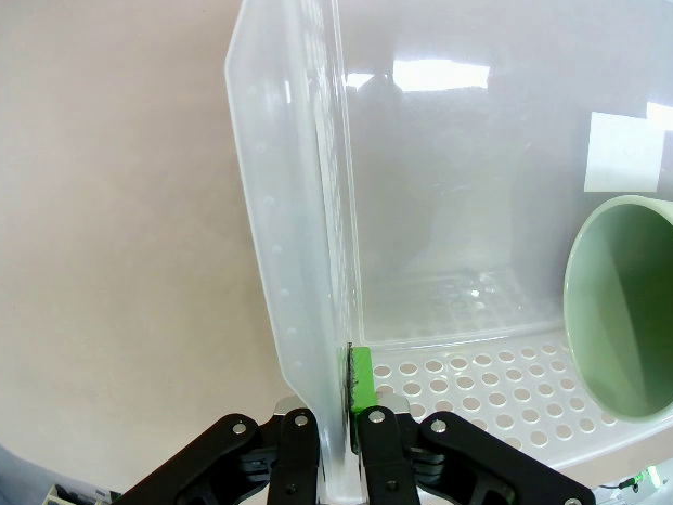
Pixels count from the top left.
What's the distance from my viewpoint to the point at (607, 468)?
254 mm
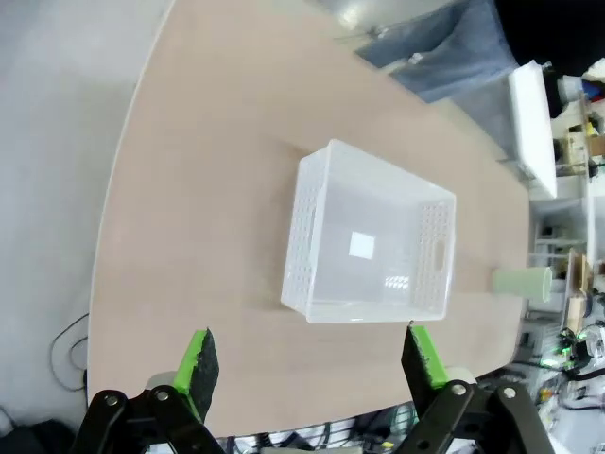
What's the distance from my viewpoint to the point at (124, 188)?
324 mm
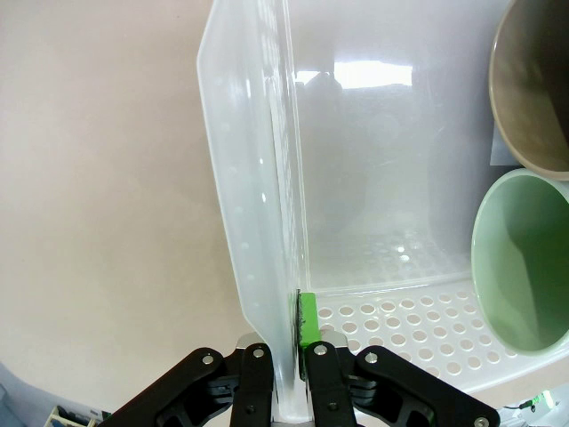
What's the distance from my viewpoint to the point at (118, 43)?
134 mm
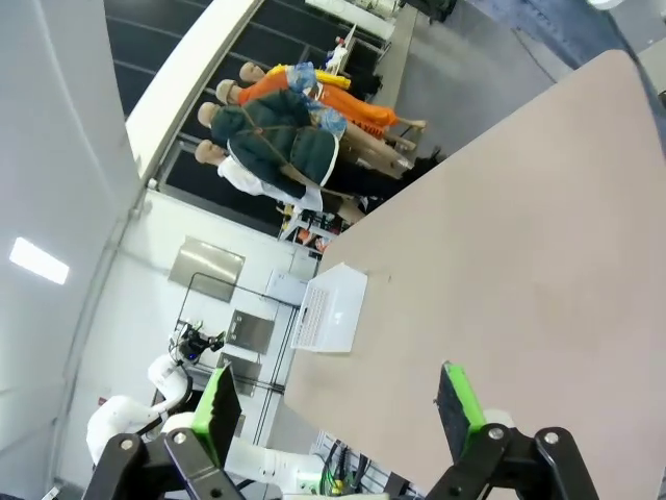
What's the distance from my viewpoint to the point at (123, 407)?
1004 mm
